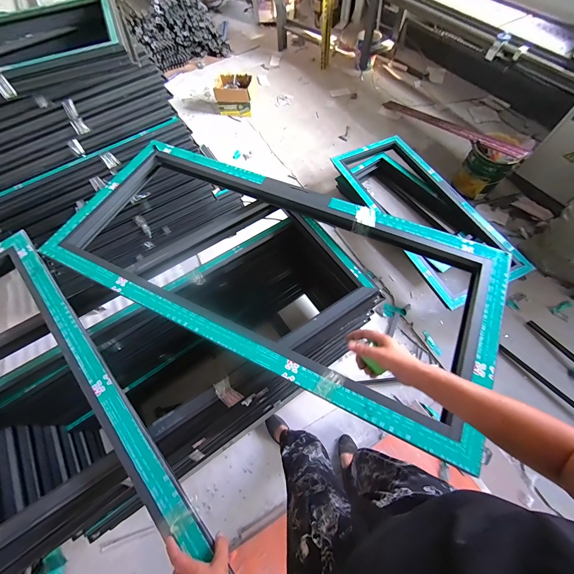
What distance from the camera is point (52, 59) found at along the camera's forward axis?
91.0cm

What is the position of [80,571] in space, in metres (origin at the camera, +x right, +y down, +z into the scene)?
(-0.895, 1.232, 1.110)

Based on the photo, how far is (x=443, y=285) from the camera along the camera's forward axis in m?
1.415

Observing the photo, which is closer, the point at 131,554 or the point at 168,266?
the point at 168,266

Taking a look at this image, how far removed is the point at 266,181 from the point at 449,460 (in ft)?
3.012

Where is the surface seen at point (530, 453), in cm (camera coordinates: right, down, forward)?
(34.2, 23.4, 36.0)

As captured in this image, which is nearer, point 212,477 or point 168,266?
point 168,266

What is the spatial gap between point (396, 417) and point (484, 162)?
1982mm

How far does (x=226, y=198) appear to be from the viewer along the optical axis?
1.682m

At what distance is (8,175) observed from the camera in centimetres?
106.4

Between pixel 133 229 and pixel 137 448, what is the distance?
126.9 cm

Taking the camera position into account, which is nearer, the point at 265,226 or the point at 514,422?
the point at 514,422

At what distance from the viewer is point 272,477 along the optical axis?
125.3 centimetres

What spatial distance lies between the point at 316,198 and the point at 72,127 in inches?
42.28

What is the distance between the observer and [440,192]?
1784 millimetres

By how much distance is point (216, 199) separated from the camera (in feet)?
5.415

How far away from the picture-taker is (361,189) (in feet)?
5.846

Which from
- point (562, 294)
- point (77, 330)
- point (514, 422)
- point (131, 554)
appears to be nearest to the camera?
point (514, 422)

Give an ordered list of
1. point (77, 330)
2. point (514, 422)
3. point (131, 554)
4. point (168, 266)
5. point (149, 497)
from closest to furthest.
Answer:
point (514, 422), point (149, 497), point (77, 330), point (168, 266), point (131, 554)

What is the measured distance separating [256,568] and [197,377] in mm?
852

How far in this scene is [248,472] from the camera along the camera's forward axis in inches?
49.36

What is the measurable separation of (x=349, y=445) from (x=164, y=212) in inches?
64.22

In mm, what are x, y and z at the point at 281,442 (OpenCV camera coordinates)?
(-27, 741, 1216)
